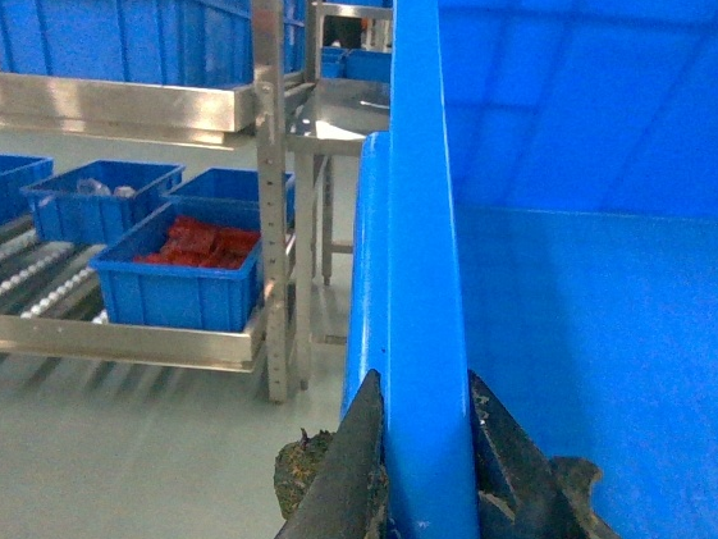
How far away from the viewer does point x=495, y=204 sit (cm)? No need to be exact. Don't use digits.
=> Thirty-two centimetres
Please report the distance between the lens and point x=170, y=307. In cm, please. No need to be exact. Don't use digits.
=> One hundred fifteen centimetres
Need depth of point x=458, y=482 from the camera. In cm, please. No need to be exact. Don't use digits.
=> Eight centimetres
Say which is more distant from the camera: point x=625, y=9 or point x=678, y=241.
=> Point x=678, y=241
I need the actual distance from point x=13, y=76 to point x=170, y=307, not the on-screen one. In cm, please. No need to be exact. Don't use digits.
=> Fifty-one centimetres
